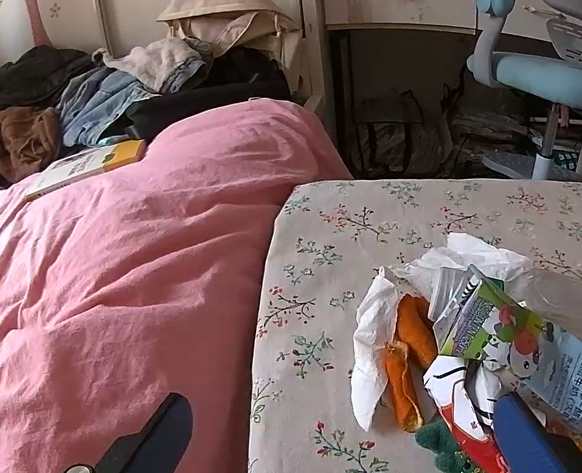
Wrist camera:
**Question:** Let me know the depth of the milk carton at x=538, y=352.
[A] 14.8 centimeters
[B] 28.4 centimeters
**Answer:** [A]

**Question:** Let me know the depth of point x=376, y=337.
[A] 8.3 centimeters
[B] 14.4 centimeters
[C] 24.8 centimeters
[D] 42.7 centimeters
**Answer:** [C]

**Question:** Let me know the depth of the pink duvet at x=58, y=310.
[A] 50.5 centimeters
[B] 29.8 centimeters
**Answer:** [B]

**Question:** Let me know the depth of point x=245, y=185.
[A] 44.2 centimeters
[B] 29.6 centimeters
**Answer:** [A]

**Question:** Let me know the depth of point x=38, y=212.
[A] 46.9 centimeters
[B] 29.2 centimeters
**Answer:** [A]

**Question:** Let me know the depth of point x=345, y=149.
[A] 127.8 centimeters
[B] 81.4 centimeters
**Answer:** [A]

**Question:** What's nearer the camera in this picture, point x=59, y=133 or point x=388, y=109?
[A] point x=59, y=133
[B] point x=388, y=109
**Answer:** [A]

**Question:** what is distance of point x=96, y=160 to the camera
[A] 62.0 centimeters
[B] 30.3 centimeters
**Answer:** [A]

